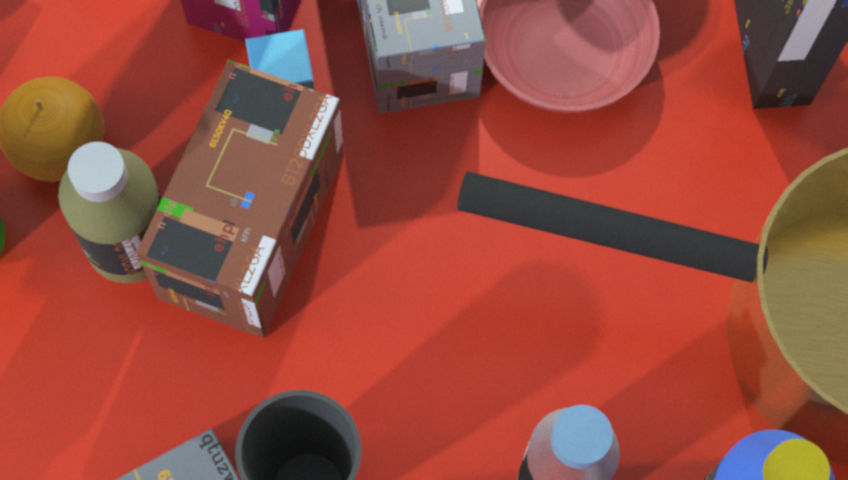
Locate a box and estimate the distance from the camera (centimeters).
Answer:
(244, 198), 86.4 centimeters

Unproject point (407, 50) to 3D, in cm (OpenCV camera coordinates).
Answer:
(-1.0, -11.1, 90.5)

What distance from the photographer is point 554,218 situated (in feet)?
2.725

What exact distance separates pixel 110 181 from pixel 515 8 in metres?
0.303

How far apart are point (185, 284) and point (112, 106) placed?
16.0cm

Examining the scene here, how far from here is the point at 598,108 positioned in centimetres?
94.9

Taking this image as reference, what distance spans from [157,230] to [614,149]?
295mm

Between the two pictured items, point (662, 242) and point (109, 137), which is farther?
point (109, 137)

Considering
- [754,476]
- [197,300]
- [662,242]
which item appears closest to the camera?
[754,476]

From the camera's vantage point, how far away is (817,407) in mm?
835

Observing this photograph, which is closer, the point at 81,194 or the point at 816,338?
the point at 81,194

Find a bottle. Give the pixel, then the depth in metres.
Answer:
(109, 207), 0.847 metres

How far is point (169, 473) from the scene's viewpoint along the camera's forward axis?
2.839 feet

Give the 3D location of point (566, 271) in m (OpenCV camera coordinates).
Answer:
(0.087, 0.019, 0.941)

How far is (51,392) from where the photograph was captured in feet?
2.983

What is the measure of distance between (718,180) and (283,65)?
280 millimetres

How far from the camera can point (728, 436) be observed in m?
0.907

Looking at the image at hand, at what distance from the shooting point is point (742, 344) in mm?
892

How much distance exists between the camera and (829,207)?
949 mm
